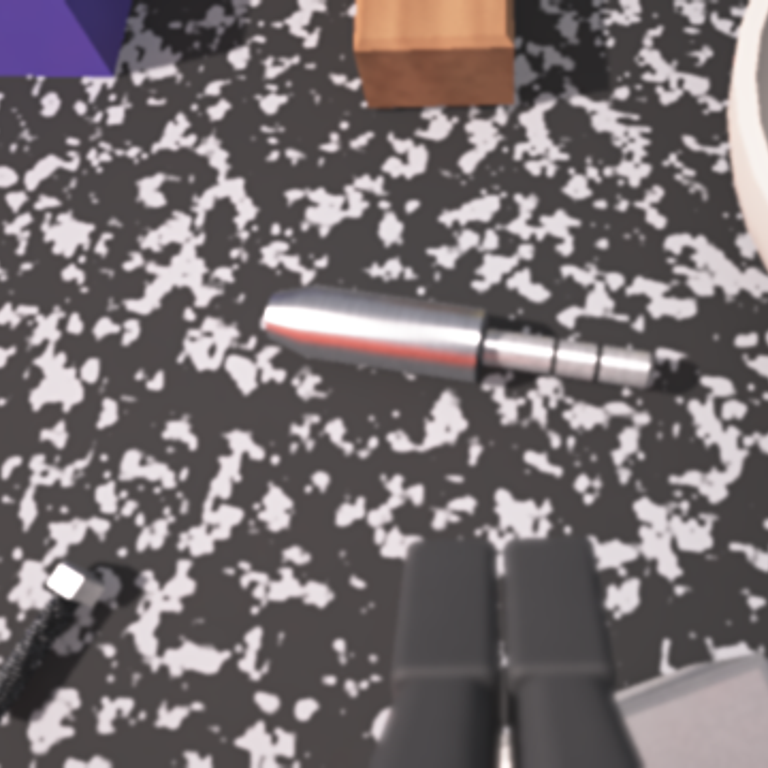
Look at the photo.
What is the depth value of the bolt at 39,638 (centimetres)? Round it. Format: JSON -> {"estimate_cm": 14}
Measure how far the plug at 434,338 is from the gripper's fingertips. In centimetres, please. Round it. Format: JSON -> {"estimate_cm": 6}
What depth would a depth sensor at the camera report for the surface at 438,286 (centimetres)? Round it. Format: JSON -> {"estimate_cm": 16}
